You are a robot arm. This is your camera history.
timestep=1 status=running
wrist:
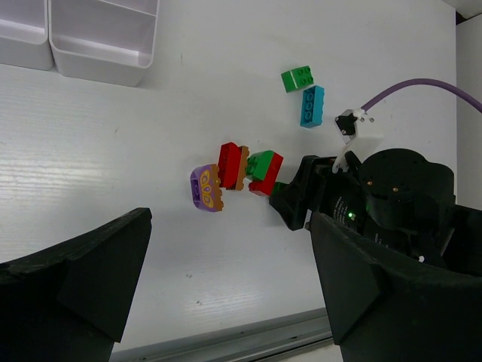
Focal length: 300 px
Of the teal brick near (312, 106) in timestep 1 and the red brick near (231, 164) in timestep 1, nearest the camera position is the red brick.
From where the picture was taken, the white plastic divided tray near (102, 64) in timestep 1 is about 30.6 centimetres away.
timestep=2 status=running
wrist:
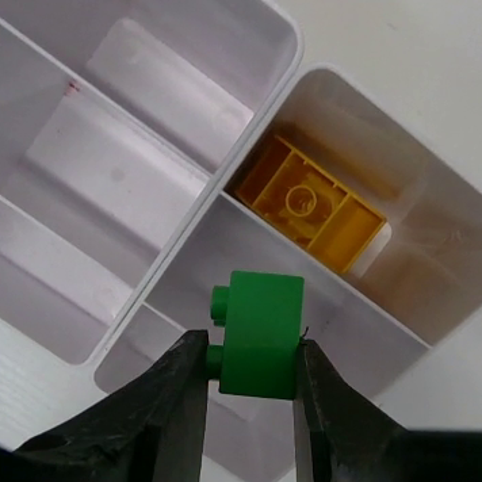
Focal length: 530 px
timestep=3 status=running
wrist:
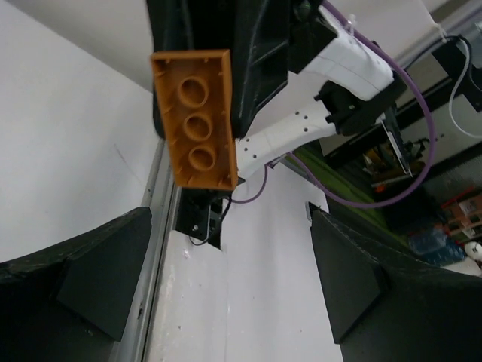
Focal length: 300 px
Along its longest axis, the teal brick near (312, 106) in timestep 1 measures 7.0 centimetres.
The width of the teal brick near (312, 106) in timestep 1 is 3.5 centimetres.
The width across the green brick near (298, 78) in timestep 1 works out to 3.3 centimetres.
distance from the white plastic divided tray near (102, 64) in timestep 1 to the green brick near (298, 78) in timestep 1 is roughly 30.1 centimetres
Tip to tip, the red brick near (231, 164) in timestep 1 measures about 6.2 centimetres.
